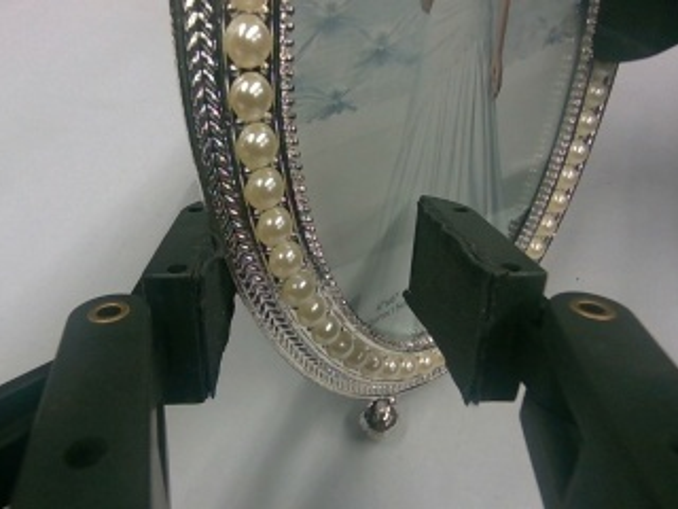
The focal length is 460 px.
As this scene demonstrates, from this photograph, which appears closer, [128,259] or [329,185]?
[329,185]

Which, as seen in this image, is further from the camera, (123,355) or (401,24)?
(401,24)

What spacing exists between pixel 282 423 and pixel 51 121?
174 millimetres

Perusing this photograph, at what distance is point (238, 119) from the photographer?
74 millimetres

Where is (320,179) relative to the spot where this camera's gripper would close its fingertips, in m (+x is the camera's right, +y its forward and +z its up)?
(0.001, -0.013, 0.011)

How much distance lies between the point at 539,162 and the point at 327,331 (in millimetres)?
102

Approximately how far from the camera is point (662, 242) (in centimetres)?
21.7

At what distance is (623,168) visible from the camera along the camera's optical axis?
0.247 meters

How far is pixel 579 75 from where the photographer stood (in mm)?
146

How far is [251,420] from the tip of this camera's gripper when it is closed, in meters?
0.067

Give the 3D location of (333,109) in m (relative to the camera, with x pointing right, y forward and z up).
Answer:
(-0.001, 0.094, 0.029)

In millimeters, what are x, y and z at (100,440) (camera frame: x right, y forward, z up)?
(-26, 48, -20)

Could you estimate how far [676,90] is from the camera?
1.019ft

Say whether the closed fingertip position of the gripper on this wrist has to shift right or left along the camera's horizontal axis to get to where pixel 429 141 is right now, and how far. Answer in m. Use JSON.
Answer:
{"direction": "right", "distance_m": 0.028}

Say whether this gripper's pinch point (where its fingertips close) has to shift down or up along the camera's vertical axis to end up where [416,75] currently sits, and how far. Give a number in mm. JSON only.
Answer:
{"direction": "up", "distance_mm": 37}

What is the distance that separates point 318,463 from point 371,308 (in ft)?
0.186

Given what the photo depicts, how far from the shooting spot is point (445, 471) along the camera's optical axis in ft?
0.459

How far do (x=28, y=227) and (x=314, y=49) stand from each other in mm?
142

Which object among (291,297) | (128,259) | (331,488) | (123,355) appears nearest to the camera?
(123,355)

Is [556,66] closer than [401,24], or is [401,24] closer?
[401,24]

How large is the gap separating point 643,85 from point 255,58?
32.0 centimetres

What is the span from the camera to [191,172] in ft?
0.644

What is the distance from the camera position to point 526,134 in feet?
0.488

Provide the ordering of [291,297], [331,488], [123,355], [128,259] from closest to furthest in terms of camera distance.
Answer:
1. [123,355]
2. [291,297]
3. [331,488]
4. [128,259]

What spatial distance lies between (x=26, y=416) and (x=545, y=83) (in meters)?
0.153

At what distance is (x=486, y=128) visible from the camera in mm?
135

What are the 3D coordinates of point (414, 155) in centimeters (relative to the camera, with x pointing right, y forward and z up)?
(1.8, 11.4, 2.4)
